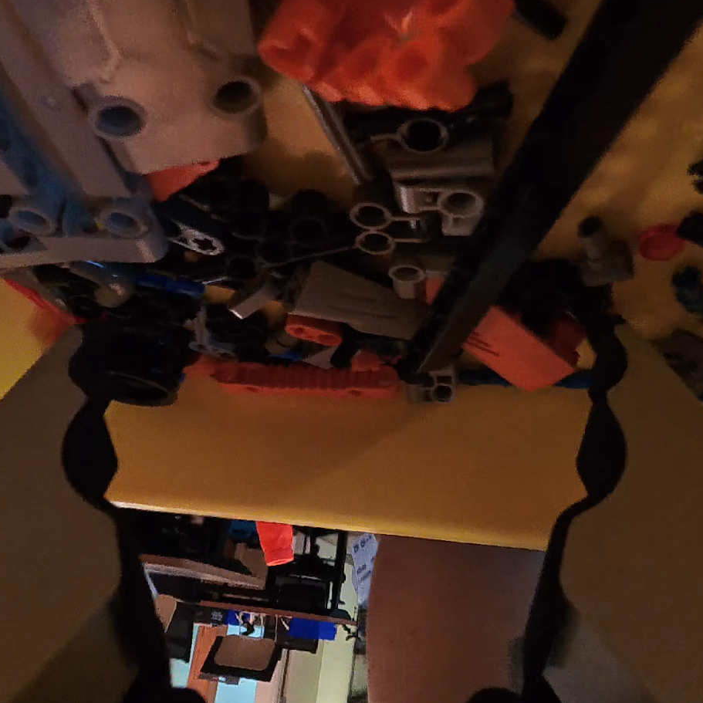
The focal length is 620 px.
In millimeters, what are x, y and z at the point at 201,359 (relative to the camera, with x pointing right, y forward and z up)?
(-46, 192, -3)

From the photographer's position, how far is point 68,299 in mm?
161

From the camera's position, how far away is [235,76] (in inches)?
3.23

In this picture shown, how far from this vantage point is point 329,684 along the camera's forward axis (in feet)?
13.533

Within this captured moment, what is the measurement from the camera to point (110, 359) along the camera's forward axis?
0.553 ft

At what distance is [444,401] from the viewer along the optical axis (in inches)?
7.04

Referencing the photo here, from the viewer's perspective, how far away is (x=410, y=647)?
223 millimetres

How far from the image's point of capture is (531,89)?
90 millimetres

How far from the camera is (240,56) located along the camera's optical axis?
0.080m

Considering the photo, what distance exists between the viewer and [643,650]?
0.064 meters
